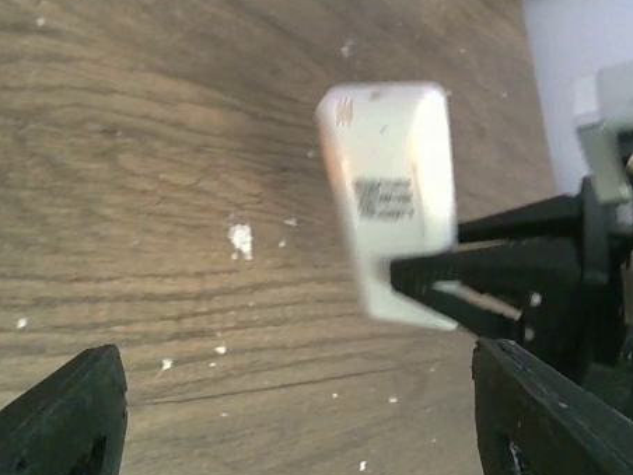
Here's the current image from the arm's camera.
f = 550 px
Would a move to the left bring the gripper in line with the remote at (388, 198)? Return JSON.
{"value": false}
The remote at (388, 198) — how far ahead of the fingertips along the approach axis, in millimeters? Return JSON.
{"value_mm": 142}
